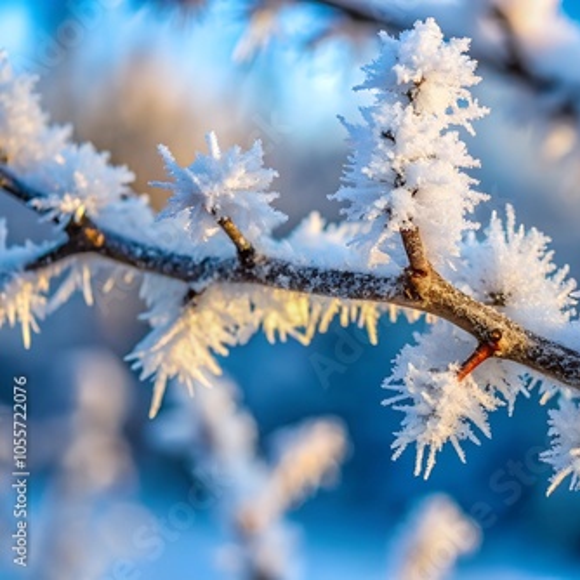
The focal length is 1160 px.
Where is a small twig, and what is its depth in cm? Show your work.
Pixel: (238, 242)
Endpoints: (223, 216), (254, 264)
Size in the image = √((254 - 223)² + (264 - 216)²) = 57 px
Actual size ≈ 1.0 cm
Distance from the camera = focal length × actual size / size in the image = 1160 × 1.0 / 57 = 20.4 cm
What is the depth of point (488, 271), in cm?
20.6
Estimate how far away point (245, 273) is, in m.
0.204
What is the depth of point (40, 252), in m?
0.235
